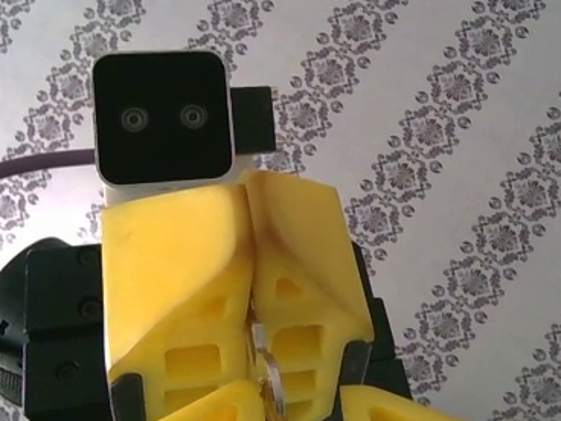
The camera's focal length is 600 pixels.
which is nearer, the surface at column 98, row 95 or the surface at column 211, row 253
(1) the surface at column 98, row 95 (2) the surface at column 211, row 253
(2) the surface at column 211, row 253
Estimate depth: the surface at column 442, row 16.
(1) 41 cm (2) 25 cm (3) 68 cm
(3) 68 cm
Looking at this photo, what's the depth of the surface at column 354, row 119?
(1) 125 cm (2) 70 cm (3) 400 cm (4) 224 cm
(2) 70 cm
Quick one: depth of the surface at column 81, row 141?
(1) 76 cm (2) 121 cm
(1) 76 cm
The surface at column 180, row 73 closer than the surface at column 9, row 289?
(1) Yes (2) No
(1) Yes
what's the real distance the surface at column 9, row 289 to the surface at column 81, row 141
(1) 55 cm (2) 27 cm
(1) 55 cm
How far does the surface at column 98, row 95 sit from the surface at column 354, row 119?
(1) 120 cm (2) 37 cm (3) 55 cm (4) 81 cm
(3) 55 cm
